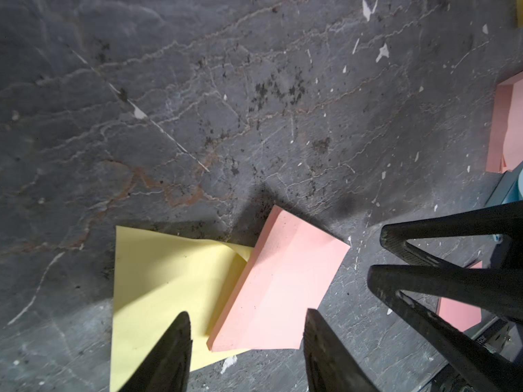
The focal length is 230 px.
Along the approach vector, what's the offset from the TCP to the creased yellow page near (x=174, y=274)?
0.018m
Forward distance along the tool axis, fingertips to the pink page near (x=298, y=256)?
0.037m
which way to nudge the arm for the creased yellow page near (x=174, y=274), left or right
Left
side-to-side offset of the pink page near (x=298, y=256) from fingertips
Right 0.028m
